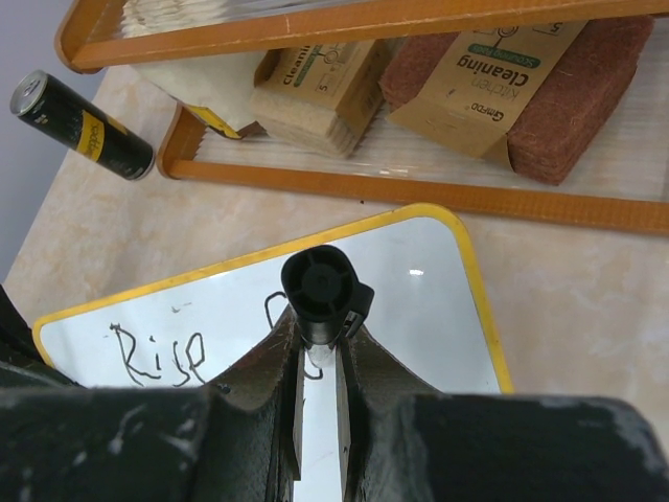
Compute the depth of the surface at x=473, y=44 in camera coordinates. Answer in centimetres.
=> The camera is 28.4 centimetres from the surface at x=473, y=44.
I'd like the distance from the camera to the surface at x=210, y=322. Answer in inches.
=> Estimated at 9.2 inches.
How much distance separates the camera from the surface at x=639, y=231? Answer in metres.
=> 0.255 metres, roughly.
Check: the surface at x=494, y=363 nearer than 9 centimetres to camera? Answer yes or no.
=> No.
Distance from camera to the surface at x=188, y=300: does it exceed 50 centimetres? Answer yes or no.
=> No.
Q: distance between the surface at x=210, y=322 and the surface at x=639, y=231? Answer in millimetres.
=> Looks like 269 millimetres.
